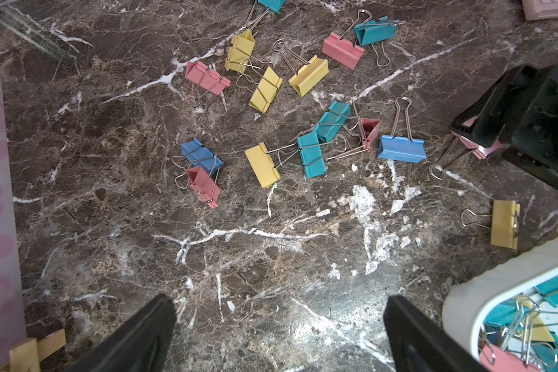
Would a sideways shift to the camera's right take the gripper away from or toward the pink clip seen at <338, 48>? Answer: toward
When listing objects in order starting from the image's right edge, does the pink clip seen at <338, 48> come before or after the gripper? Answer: before
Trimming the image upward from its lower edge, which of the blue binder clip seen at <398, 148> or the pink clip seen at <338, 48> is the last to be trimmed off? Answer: the pink clip
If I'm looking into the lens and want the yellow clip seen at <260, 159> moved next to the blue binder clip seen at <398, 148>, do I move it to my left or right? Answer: left
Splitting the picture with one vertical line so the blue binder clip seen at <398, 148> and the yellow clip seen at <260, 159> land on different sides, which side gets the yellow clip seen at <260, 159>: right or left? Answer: left
